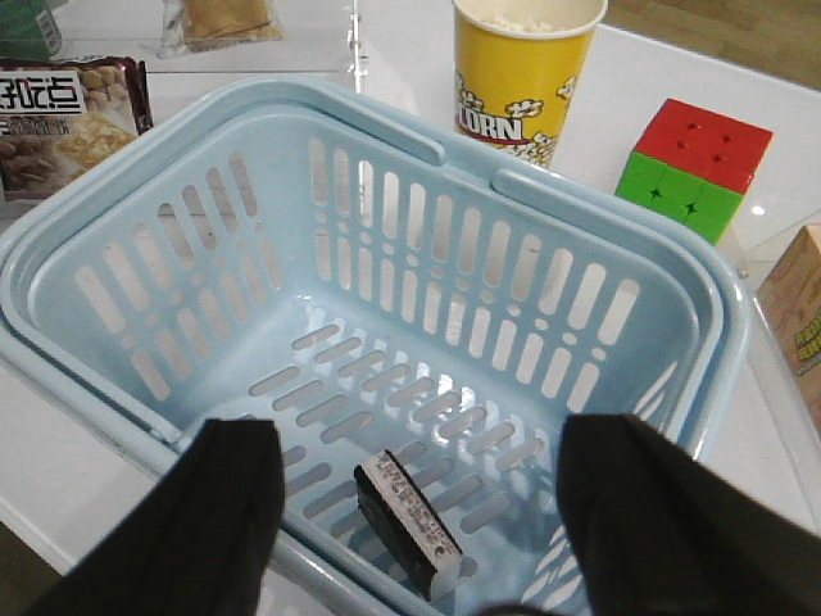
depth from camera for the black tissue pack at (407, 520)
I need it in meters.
Somewhere near 0.343 meters.
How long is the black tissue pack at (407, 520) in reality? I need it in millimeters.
It comes to about 85 millimeters.
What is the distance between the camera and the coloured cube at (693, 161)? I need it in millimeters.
Depth: 485 millimeters.
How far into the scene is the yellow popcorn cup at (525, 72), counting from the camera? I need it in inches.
Depth: 18.2 inches.
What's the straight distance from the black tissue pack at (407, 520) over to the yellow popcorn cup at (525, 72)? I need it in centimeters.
Looks like 31.9 centimeters.
